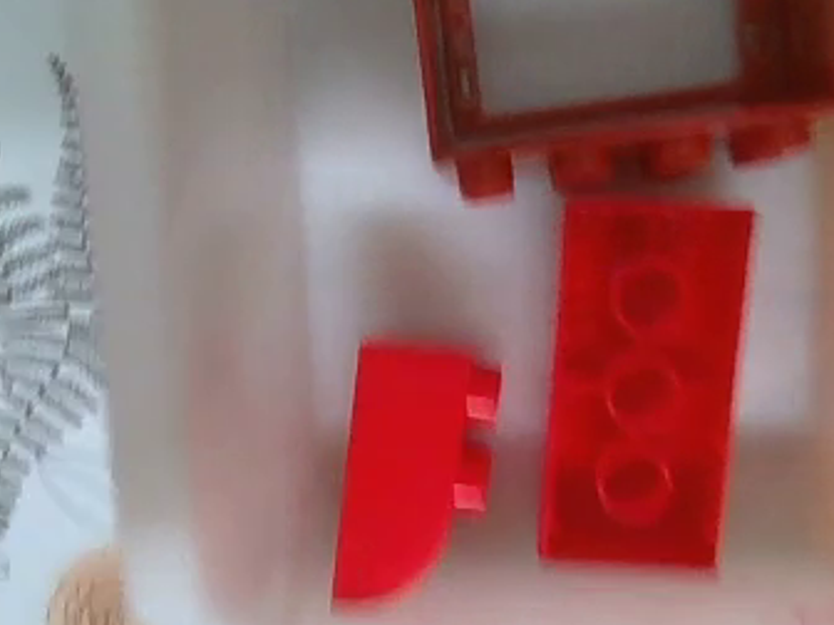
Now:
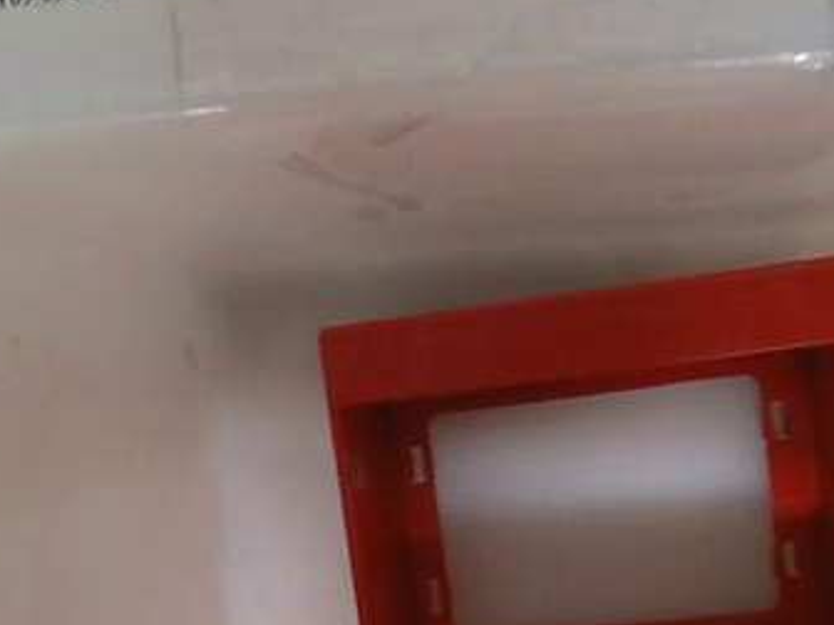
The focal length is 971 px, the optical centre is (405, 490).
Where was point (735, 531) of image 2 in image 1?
[706, 16]
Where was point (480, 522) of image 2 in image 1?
[502, 14]
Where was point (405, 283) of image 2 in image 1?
out of view
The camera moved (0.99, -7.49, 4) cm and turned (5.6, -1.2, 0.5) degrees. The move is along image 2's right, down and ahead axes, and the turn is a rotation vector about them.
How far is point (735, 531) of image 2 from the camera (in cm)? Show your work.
In image 1: (706, 16)
Lens distortion: small
With the camera's turn undone = (706, 16) rotated by (-5.6, 1.2, -0.5) degrees = (712, 123)
Shift in y = 123 - 531 = -408 px
Pixels from centre = 123 - 490 = -367 px
Depth = (focal length · move down - pixels from centre · move ahead) / shift = (971 · (-7.49) - (-367) · 4) / (-408) = (-7272.79 - (-1468)) / (-408) = -5804.79 / (-408) = 14.2 cm
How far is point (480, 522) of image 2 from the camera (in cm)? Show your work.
In image 1: (502, 14)
Lens distortion: small
With the camera's turn undone = (502, 14) rotated by (-5.6, 1.2, -0.5) degrees = (515, 125)
Shift in y = 125 - 522 = -397 px
Pixels from centre = 125 - 490 = -365 px
Depth = (focal length · move down - pixels from centre · move ahead) / shift = (971 · (-7.49) - (-365) · 4) / (-397) = (-7272.79 - (-1460)) / (-397) = -5812.79 / (-397) = 14.6 cm
